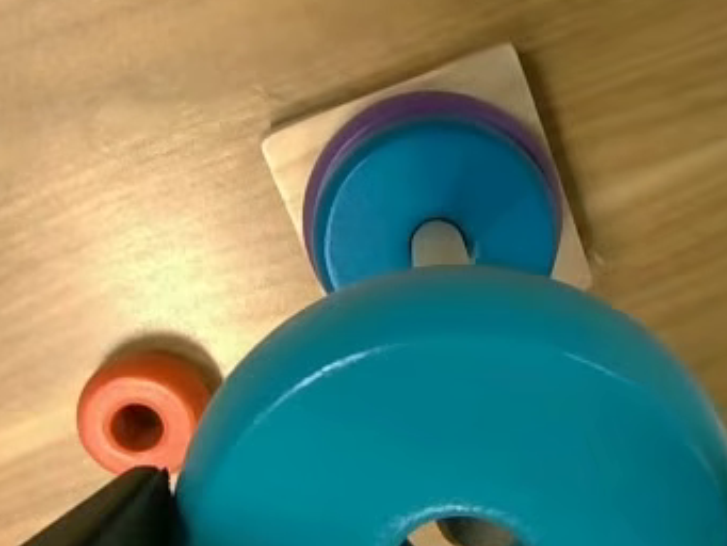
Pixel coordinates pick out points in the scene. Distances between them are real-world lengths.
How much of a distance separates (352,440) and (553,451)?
0.063 feet

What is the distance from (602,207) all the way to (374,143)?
0.323 feet

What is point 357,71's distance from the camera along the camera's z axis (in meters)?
0.270

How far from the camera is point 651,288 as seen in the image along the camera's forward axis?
0.290 meters

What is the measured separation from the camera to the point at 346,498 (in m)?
0.083

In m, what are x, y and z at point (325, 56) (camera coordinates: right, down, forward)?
(-0.012, -0.070, 0.269)

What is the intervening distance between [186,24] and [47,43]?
44 millimetres

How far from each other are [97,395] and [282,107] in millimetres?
112

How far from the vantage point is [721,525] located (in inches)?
3.15

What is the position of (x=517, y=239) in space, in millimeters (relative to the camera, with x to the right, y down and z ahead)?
(43, -9, 230)

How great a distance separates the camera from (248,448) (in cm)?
8.3

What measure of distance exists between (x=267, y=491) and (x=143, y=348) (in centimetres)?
22.4

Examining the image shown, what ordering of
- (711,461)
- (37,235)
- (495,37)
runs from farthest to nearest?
(37,235)
(495,37)
(711,461)

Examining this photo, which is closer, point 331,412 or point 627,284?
point 331,412

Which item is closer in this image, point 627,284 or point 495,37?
point 495,37

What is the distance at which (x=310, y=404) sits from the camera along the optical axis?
81mm

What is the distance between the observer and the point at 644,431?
0.079 metres

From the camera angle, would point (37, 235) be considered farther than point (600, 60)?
Yes

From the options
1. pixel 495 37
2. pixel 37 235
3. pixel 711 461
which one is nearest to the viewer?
pixel 711 461

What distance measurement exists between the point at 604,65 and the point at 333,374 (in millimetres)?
219

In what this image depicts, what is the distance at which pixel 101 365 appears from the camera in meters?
0.301

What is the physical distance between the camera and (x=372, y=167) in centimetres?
22.5

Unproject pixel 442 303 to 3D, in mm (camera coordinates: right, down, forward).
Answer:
(8, 3, 82)
